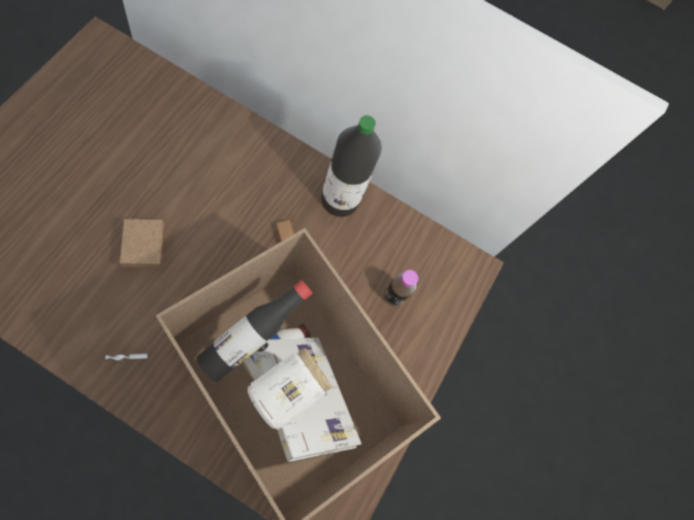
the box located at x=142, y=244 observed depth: 115.6 cm
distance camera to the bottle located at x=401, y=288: 113.7 cm
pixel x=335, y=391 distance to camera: 107.1 cm
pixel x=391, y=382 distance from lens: 104.6 cm
